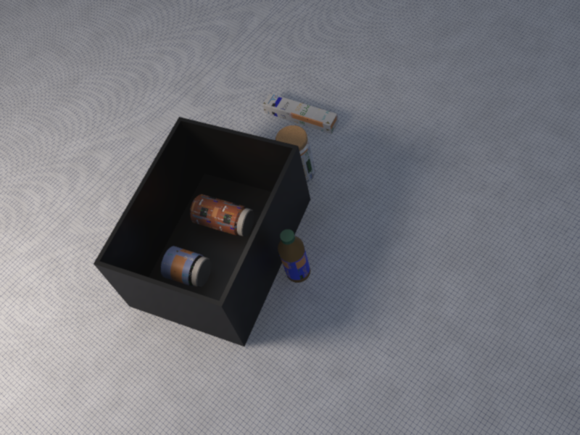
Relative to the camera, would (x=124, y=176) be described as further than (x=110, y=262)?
Yes

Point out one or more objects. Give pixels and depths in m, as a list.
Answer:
- jar (185, 267): 1.594 m

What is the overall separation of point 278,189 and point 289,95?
49.1 cm

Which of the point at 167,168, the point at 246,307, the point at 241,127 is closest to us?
the point at 246,307

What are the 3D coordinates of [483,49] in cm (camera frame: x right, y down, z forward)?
(51.6, -44.8, 188.9)

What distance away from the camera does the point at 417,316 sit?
1533mm

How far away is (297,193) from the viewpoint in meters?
1.62

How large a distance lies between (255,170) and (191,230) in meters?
0.22

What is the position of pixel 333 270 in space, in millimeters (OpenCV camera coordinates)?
(99, 120, 1620)

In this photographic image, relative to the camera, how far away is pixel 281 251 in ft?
4.97

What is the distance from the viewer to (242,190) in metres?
1.77

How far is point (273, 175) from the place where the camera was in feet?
5.50

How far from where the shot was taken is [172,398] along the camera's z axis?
152.0 centimetres

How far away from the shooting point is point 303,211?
1698 mm

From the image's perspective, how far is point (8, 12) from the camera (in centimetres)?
225.9

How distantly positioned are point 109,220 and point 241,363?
20.85 inches

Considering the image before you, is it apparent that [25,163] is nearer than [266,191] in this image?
No

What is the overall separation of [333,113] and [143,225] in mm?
565
